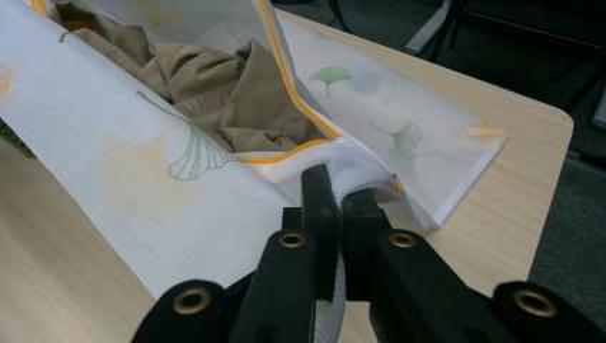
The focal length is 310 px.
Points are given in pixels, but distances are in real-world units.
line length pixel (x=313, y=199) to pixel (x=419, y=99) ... 0.36 meters
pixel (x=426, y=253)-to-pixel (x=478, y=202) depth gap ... 0.26 meters
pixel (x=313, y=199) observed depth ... 0.09 meters
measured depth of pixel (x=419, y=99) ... 0.40 meters
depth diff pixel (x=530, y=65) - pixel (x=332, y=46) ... 0.84 meters
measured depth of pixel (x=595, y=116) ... 1.13 meters
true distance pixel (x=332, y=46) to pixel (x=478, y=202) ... 0.30 meters
